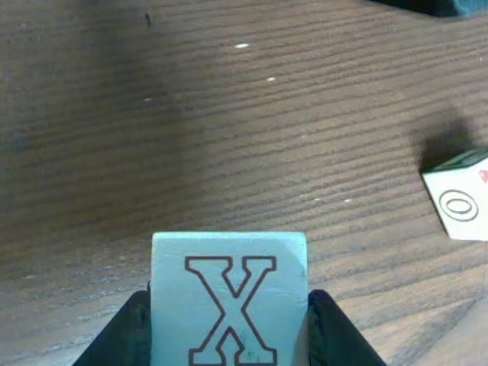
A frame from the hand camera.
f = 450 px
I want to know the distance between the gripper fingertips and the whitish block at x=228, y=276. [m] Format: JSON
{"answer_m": 0.017}
